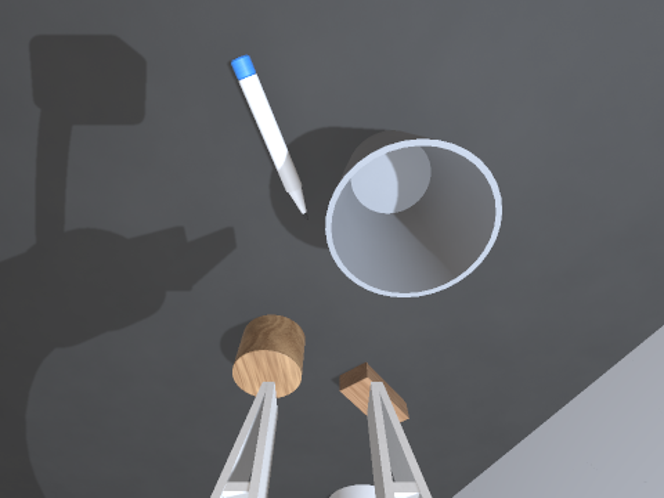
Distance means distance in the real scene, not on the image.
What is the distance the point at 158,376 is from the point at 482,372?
323 millimetres

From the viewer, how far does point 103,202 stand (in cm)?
26.9

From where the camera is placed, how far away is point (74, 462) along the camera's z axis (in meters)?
0.438

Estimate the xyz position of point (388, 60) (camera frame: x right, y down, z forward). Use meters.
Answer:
(0.035, -0.116, 0.221)

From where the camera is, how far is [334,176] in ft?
0.846

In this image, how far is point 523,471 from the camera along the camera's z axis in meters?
0.634

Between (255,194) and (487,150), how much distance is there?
16.7 centimetres

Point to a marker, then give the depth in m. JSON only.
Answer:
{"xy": [269, 129], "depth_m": 0.230}

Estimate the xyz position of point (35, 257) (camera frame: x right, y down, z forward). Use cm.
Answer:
(-24.2, 0.7, 29.3)

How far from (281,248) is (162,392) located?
21.9 cm

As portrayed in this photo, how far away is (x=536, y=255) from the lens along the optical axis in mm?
290

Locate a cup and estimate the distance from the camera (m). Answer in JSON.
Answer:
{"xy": [411, 215], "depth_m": 0.258}

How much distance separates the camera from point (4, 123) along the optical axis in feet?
0.790

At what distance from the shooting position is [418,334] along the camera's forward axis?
0.332 meters

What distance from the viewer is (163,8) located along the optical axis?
0.685 ft

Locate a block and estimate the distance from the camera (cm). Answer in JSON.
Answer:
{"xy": [360, 386], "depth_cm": 34.0}

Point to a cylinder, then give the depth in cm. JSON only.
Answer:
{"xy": [270, 356], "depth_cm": 28.7}

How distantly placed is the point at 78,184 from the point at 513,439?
1.617 ft
